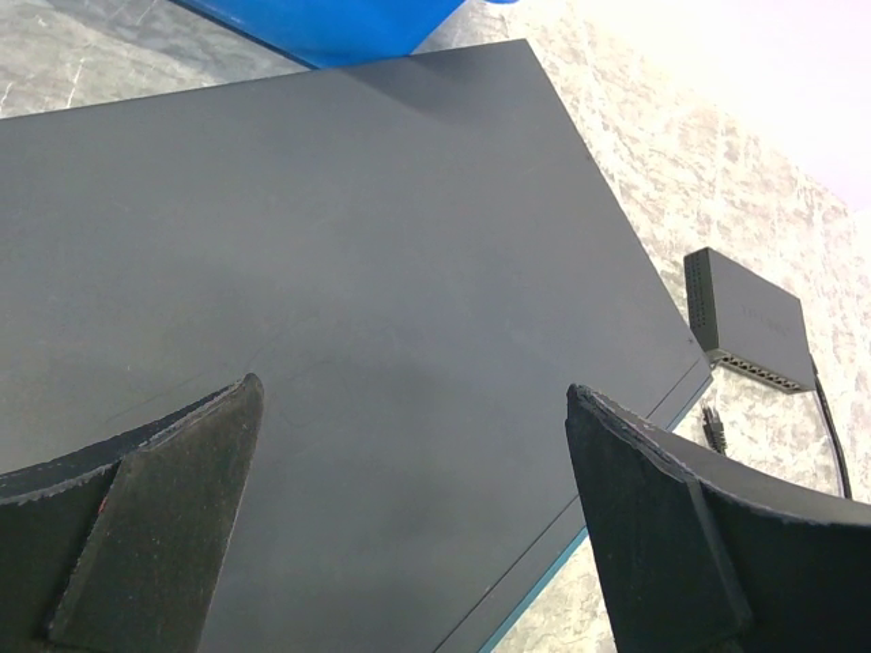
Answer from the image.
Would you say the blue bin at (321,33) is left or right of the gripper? Left, as far as I can tell.
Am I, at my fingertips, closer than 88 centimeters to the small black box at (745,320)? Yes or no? yes
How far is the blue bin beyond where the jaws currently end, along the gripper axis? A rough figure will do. Still 24 centimeters.
